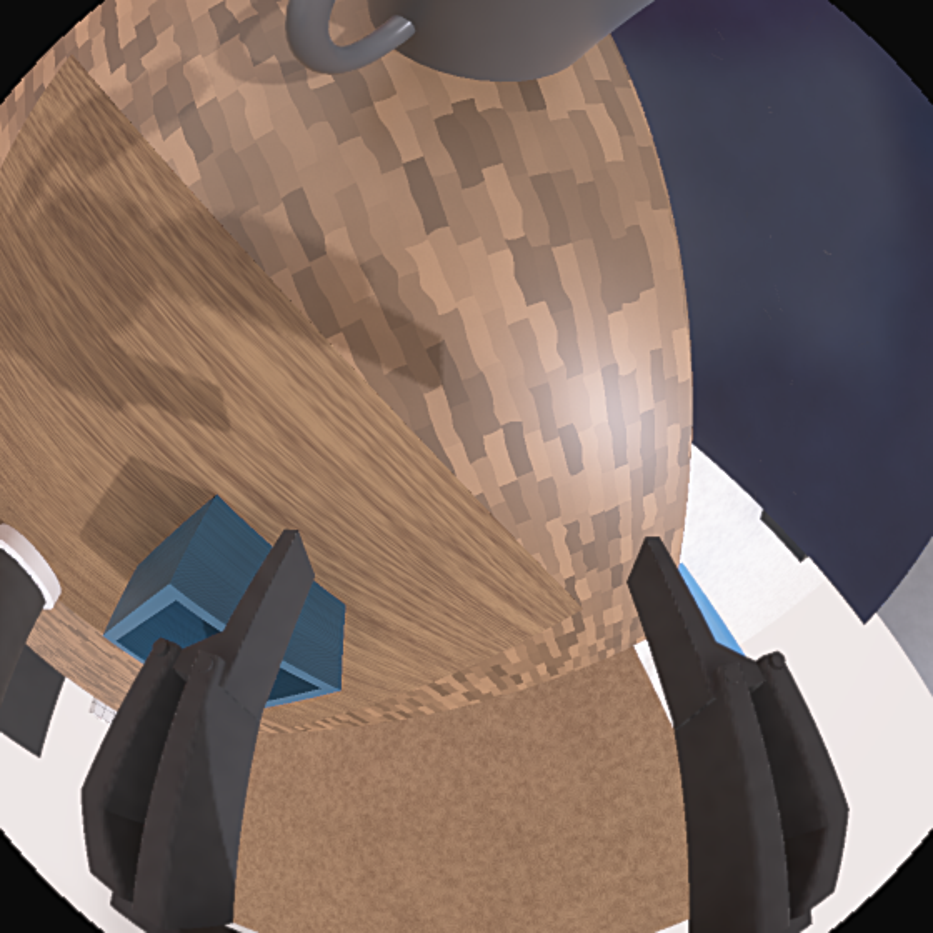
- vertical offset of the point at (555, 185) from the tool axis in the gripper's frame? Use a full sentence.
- For the arm to point straight at the point at (555, 185), its up/down shift in the gripper's own frame is 113 millimetres up.
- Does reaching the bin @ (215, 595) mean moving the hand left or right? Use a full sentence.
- For alignment with the bin @ (215, 595), the direction of travel is left.
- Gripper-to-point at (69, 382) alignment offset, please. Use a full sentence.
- To point right at the point at (69, 382), I need to shift 203 millimetres to the left and 61 millimetres up.
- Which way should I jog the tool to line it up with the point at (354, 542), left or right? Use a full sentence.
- With respect to the fingers, the point at (354, 542) is located on the left.
